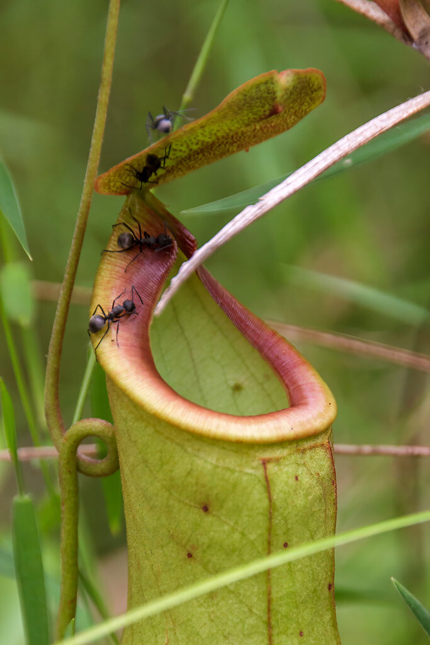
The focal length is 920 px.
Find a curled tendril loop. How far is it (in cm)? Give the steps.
Location: (72, 502)
Endpoints: (58, 639), (89, 419)
Size in the image = sqrt((89 - 58)^2 + (639 - 419)^2) = 222 px
Physical size ≈ 3.3 cm
Depth = focal length * physical size / size in the image = 920 * 3.3 / 222 = 13.7 cm
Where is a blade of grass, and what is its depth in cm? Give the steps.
Location: (84, 385)
Endpoints: (75, 422), (90, 346)
Size in the image = sqrt((90 - 75)^2 + (422 - 346)^2) = 77 px
Physical size ≈ 1.2 cm
Depth = focal length * physical size / size in the image = 920 * 1.2 / 77 = 14.3 cm
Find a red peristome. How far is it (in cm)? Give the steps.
Location: (145, 373)
Endpoints: (105, 259), (302, 436)
Size in the image = sqrt((302 - 105)^2 + (436 - 259)^2) = 265 px
Physical size ≈ 3.7 cm
Depth = focal length * physical size / size in the image = 920 * 3.7 / 265 = 12.8 cm
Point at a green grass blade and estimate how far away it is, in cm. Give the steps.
Location: (114, 479)
Endpoints: (96, 364), (116, 534)
Size in the image = sqrt((116 - 96)^2 + (534 - 364)^2) = 171 px
Physical size ≈ 2.9 cm
Depth = focal length * physical size / size in the image = 920 * 2.9 / 171 = 15.6 cm
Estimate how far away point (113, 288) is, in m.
0.130
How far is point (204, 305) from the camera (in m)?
0.142
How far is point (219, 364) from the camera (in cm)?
14.2
